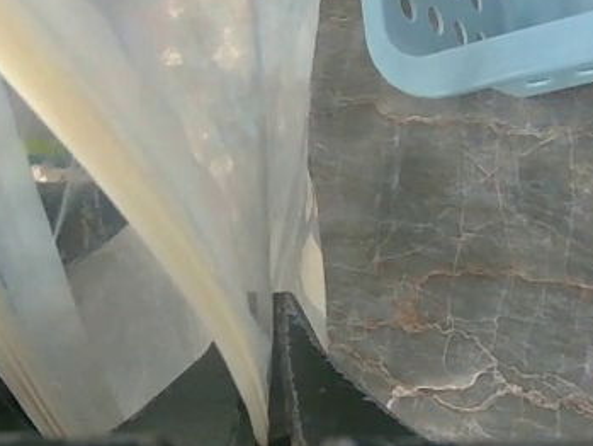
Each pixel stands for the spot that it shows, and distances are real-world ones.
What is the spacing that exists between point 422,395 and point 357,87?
11.7 centimetres

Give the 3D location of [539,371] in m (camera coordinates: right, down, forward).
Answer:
(0.079, 0.048, 0.241)

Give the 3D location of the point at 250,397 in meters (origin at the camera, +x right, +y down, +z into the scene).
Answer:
(-0.006, 0.022, 0.091)

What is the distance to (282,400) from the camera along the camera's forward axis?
90mm

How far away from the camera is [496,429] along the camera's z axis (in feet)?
0.815

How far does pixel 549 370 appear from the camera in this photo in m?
0.239

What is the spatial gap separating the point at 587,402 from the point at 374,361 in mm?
76

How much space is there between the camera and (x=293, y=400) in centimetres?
8.9

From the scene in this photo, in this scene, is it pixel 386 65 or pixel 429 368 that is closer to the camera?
pixel 386 65

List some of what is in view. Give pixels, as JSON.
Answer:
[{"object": "zipper", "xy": [85, 131]}]

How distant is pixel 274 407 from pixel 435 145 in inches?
7.47

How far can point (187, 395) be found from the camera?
91 mm

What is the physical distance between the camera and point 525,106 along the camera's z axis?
0.245 m

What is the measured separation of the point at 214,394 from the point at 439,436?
188mm

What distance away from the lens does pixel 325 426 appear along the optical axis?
81 mm

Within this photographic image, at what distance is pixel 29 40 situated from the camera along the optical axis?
0.124 m

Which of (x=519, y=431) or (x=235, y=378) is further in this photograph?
(x=519, y=431)

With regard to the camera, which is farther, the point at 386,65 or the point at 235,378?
the point at 386,65
